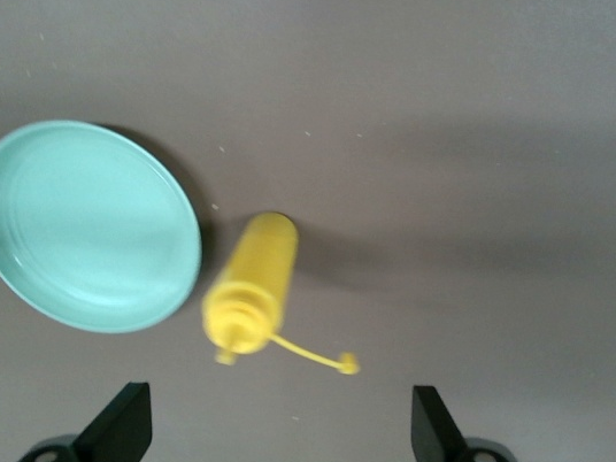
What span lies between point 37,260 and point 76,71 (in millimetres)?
182

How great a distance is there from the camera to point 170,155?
386 mm

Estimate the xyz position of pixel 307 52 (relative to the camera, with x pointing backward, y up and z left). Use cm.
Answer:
(-34.8, 14.0, 0.0)

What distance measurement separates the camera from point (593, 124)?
357 millimetres

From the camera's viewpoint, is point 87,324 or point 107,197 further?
point 87,324

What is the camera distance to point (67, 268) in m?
0.427

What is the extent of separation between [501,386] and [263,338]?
0.313 meters

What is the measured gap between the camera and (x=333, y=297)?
429mm

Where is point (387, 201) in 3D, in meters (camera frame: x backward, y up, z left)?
(-0.389, 0.026, -0.070)

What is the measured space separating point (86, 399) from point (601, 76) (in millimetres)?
590

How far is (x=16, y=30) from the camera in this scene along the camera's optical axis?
35.4 cm

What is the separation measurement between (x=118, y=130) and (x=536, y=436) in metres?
0.529

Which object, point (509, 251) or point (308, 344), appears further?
point (308, 344)

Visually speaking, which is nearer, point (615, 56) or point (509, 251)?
point (615, 56)

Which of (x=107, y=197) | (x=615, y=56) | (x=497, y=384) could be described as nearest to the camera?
(x=615, y=56)

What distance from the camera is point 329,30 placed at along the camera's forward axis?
34.1 centimetres

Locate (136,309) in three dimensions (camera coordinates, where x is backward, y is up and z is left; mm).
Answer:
(-429, -76, 165)

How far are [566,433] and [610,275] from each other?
197 millimetres

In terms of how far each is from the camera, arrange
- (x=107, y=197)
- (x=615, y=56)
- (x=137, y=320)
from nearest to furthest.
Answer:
(x=615, y=56) < (x=107, y=197) < (x=137, y=320)

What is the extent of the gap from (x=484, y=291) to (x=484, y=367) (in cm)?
9.1

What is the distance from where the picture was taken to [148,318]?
422 millimetres

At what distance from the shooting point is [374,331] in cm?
44.1

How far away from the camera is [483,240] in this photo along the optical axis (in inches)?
15.69
